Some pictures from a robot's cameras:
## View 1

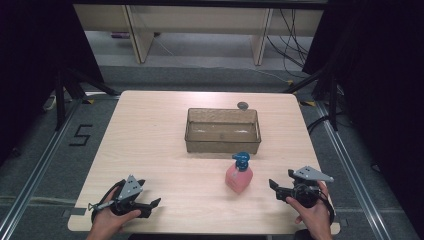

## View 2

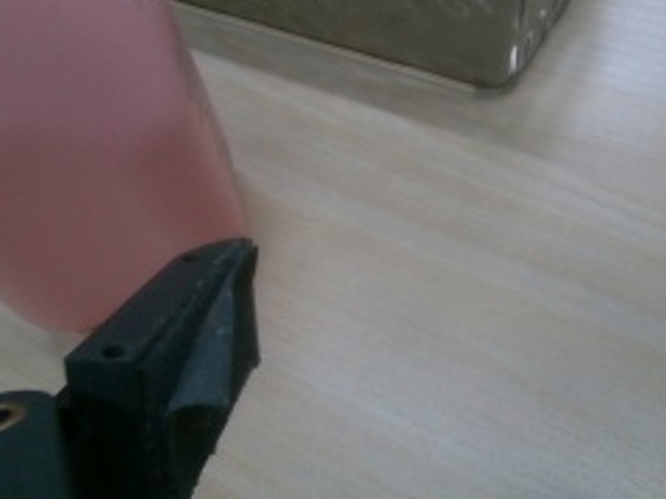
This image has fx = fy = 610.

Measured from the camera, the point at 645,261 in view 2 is 170 millimetres away.
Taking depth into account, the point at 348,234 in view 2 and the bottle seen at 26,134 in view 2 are 96 millimetres apart.
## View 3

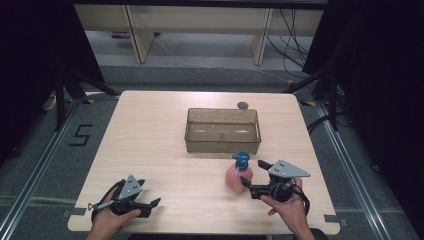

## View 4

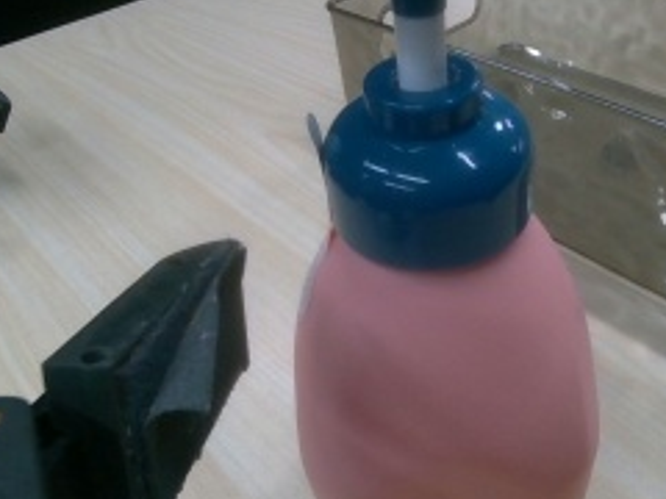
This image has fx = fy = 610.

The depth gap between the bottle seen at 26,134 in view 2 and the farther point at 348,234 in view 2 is 67 millimetres.
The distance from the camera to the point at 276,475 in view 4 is 204 millimetres.
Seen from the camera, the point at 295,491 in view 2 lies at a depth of 154 millimetres.
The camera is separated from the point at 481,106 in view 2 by 220 millimetres.
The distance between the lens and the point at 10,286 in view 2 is 163 millimetres.
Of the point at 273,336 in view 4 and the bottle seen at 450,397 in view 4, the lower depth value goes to the bottle seen at 450,397 in view 4.
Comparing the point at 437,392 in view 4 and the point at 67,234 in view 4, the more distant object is the point at 67,234 in view 4.
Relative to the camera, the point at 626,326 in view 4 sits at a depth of 221 millimetres.
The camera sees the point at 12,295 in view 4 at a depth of 291 millimetres.
